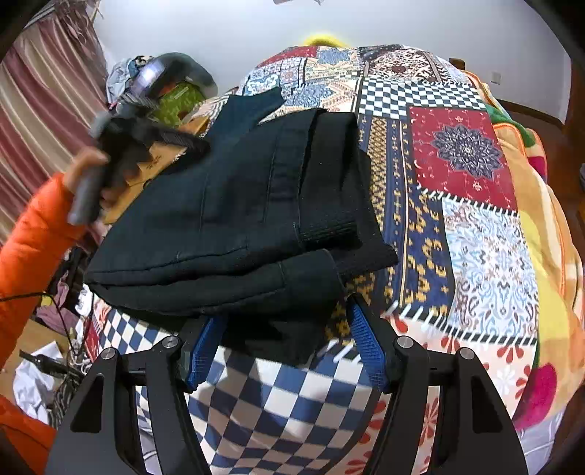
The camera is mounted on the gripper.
- The spot at (353, 270) is how far from the camera? [centimeters]
- 10.1 cm
- For this image, determine the depth of the spot at (172, 131). [centimeters]
- 18.9 cm
- Guess how far the spot at (365, 388) is from the lens. [centimeters]
- 10.5 cm
- Estimate depth: the spot at (397, 338). [centimeters]
- 7.4 cm
- I want to know how far the spot at (353, 270) is from the spot at (125, 162). [centimeters]
- 24.9 cm
